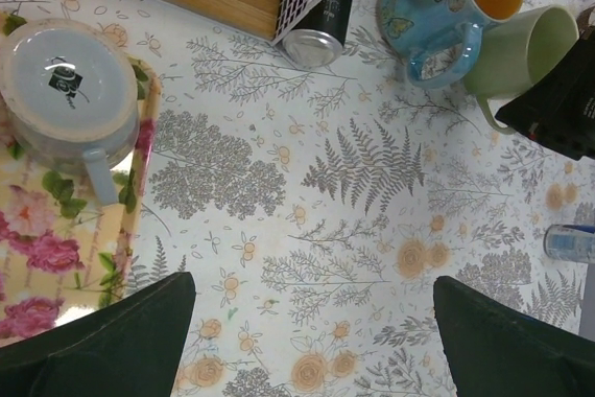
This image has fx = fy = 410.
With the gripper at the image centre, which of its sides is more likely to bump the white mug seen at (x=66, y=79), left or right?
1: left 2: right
1

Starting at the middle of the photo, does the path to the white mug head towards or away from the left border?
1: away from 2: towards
2

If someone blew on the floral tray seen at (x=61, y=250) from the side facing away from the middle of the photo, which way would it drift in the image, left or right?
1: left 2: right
2

